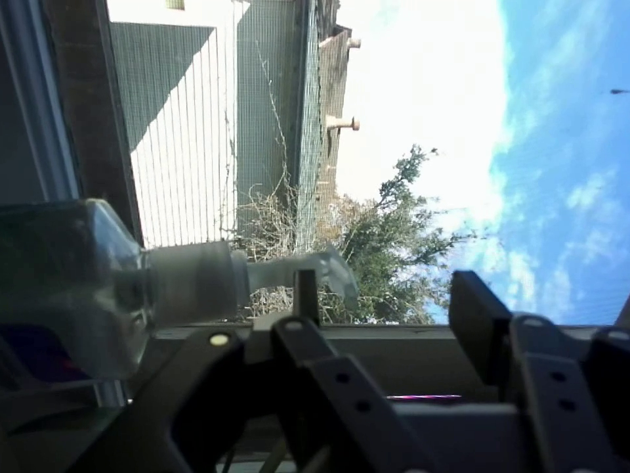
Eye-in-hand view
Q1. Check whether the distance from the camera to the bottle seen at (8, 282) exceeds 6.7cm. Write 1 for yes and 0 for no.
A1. 1

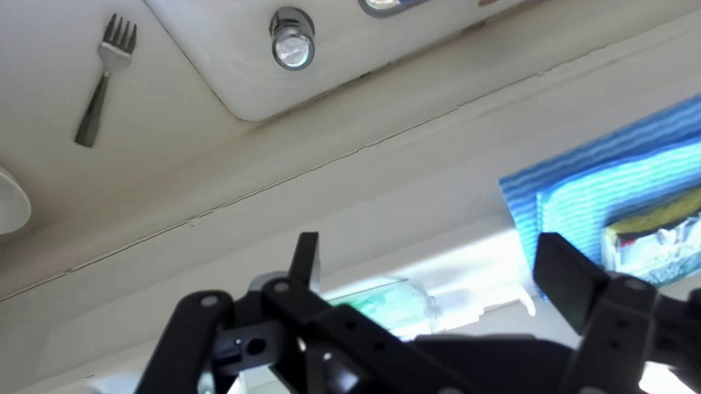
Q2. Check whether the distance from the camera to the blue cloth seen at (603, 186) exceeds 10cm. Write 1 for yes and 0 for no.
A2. 1

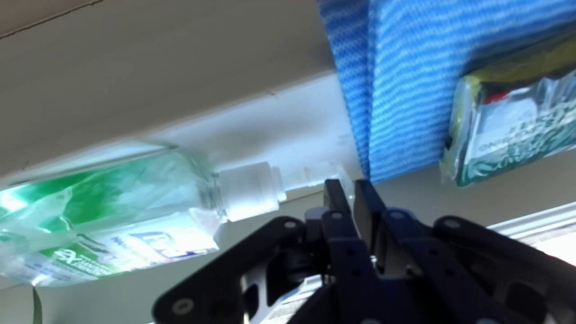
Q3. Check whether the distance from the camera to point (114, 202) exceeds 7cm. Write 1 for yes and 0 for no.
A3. 1

